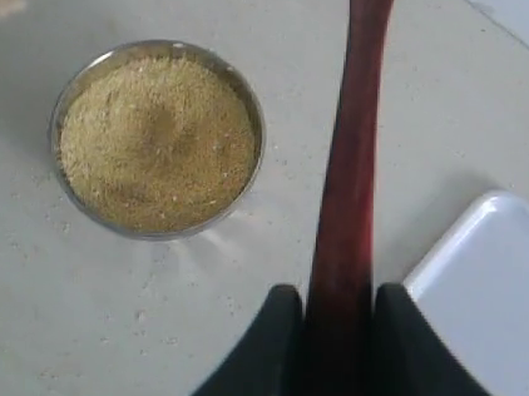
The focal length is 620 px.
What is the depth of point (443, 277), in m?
0.49
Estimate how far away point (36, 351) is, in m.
0.42
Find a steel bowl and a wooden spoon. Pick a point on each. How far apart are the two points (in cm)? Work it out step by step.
Steel bowl: at (152, 48), depth: about 43.3 cm
Wooden spoon: at (345, 288), depth: about 10.4 cm
Difference in the image plane: about 16.8 cm
Depth difference = 43.3 - 10.4 = 32.9 cm
Straight-line distance = sqrt(difference in the image plane^2 + depth difference^2) = sqrt(16.8^2 + 32.9^2) = 36.9 cm
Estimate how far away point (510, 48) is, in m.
0.57
